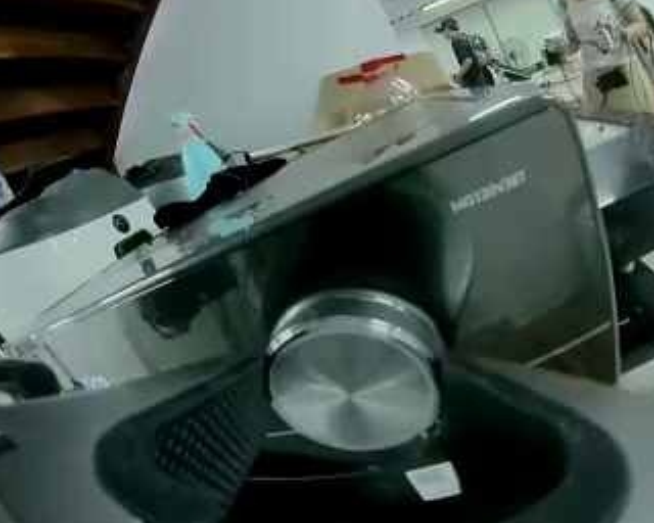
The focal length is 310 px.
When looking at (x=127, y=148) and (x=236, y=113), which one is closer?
(x=236, y=113)

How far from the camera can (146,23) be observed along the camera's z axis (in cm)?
123.4

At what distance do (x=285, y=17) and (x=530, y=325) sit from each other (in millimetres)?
1694

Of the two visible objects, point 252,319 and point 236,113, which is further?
point 236,113

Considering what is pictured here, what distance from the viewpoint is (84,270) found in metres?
0.574

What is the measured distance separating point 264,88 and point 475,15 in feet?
19.092

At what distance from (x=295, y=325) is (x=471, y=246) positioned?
2.48 inches

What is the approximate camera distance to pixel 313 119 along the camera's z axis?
4.854 feet

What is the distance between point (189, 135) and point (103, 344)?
1.622ft

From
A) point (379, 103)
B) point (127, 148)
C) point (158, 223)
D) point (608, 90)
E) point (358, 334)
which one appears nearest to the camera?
point (358, 334)

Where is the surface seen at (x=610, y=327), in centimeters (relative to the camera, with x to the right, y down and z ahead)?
(11.5, 3.3, 10.0)

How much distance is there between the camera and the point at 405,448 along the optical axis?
0.137 metres

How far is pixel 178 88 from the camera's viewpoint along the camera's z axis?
4.701 feet

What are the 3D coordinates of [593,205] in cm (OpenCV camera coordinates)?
(9.1, -1.6, 8.4)

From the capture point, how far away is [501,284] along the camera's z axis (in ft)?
0.327

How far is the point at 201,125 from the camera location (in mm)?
1525

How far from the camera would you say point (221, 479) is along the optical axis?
0.078 m

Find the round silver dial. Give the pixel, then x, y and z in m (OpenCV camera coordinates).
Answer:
[352, 372], at (0.008, 0.036, 0.100)
